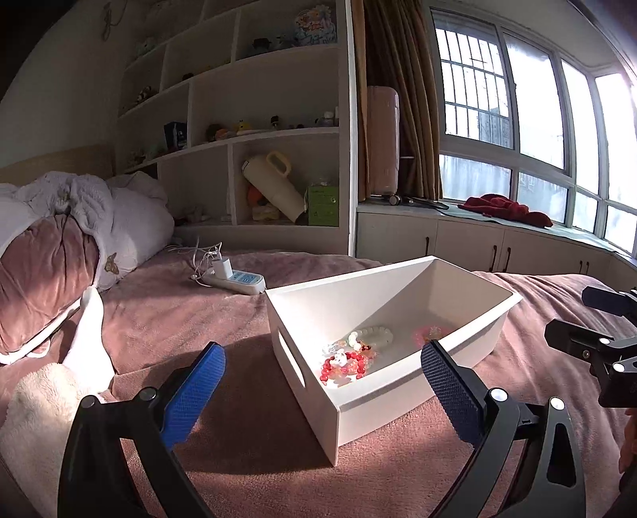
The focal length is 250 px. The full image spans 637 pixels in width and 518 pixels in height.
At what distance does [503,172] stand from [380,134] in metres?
1.070

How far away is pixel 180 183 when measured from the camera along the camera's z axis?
0.862 metres

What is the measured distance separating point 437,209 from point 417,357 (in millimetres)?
1112

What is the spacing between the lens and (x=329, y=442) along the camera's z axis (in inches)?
6.63

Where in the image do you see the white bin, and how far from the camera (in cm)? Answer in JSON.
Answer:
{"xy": [411, 392], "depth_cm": 20.1}

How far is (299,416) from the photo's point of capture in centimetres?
22.8

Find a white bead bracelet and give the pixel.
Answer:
(372, 334)

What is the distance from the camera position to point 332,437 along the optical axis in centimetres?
15.9

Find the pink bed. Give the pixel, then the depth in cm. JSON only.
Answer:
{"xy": [247, 458], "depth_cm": 17.6}

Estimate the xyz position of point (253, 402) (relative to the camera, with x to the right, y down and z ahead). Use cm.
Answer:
(-7.7, 14.4, 24.4)

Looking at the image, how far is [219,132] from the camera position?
72.0 centimetres

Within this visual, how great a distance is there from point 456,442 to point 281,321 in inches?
8.71

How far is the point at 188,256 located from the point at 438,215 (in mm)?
976

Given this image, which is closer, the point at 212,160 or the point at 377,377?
the point at 377,377

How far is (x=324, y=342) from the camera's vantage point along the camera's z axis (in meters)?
0.341

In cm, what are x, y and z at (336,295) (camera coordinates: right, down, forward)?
(2.0, 2.7, 32.3)

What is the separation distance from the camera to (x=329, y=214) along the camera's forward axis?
0.709 meters

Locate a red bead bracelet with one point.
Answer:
[348, 369]

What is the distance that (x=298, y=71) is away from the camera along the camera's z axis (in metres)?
0.642

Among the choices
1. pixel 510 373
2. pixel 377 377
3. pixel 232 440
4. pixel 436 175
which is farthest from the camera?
pixel 436 175

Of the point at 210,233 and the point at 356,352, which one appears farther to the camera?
the point at 210,233
